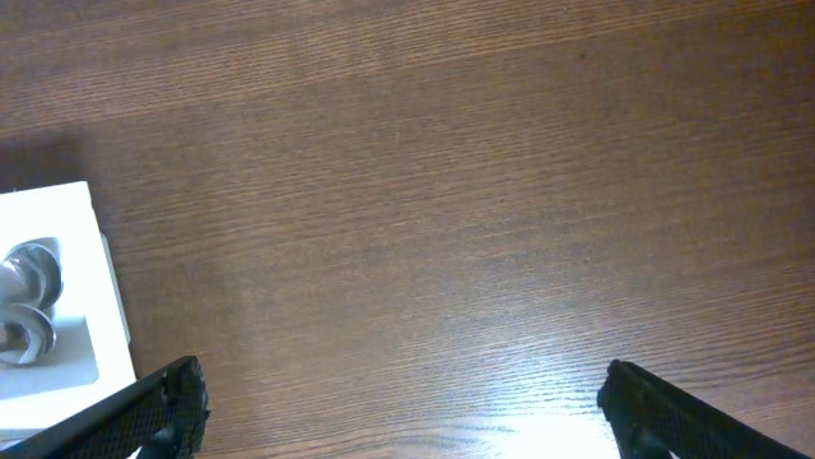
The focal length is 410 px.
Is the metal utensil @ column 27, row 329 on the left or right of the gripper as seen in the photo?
left
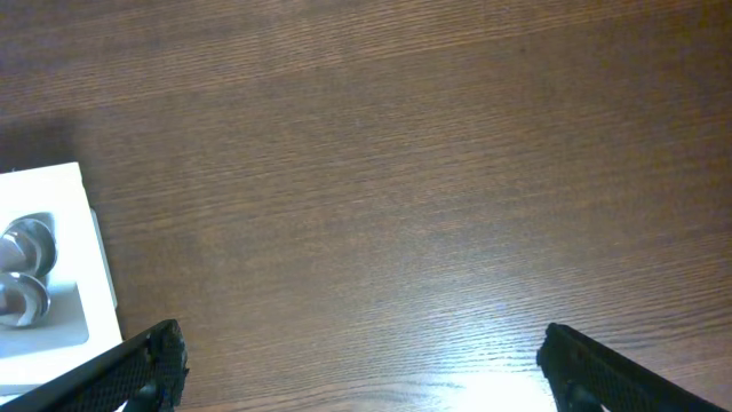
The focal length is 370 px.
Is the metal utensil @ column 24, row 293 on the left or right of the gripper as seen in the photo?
left
